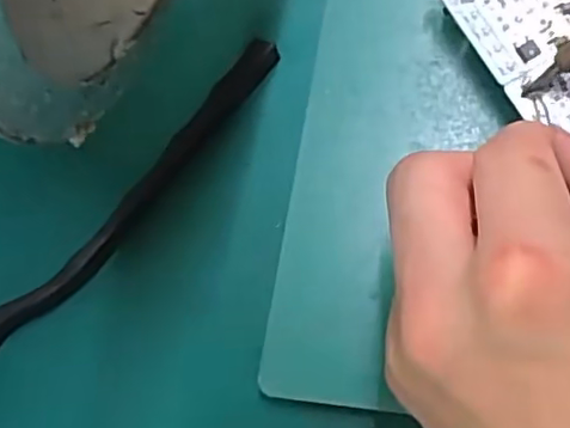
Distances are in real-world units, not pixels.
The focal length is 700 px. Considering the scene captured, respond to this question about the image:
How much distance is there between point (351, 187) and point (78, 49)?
0.091 meters

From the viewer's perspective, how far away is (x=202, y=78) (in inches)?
9.96

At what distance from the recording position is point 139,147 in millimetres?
249

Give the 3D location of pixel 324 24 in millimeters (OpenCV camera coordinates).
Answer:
(15, -70, 258)

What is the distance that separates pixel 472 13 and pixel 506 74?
25 millimetres

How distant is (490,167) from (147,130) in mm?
130

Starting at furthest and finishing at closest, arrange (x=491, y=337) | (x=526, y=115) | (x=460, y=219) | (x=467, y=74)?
1. (x=467, y=74)
2. (x=526, y=115)
3. (x=460, y=219)
4. (x=491, y=337)

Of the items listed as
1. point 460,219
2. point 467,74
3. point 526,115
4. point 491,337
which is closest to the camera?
point 491,337

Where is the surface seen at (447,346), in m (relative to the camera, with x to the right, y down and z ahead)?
(0.034, 0.028, 0.145)

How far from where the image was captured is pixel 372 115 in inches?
9.47

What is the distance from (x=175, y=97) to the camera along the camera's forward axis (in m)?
0.252

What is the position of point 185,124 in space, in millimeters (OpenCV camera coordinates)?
(-33, -31, 250)

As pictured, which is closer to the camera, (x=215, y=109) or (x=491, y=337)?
(x=491, y=337)

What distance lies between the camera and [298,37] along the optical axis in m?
0.257

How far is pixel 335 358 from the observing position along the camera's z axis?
0.719ft

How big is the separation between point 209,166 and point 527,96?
4.32 inches

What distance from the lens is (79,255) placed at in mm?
243

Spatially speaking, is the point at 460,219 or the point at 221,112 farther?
the point at 221,112

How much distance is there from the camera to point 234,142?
0.819 ft

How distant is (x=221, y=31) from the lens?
260mm

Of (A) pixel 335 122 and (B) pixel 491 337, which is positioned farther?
(A) pixel 335 122

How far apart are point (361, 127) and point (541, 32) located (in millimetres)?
68

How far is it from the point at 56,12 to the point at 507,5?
139 mm
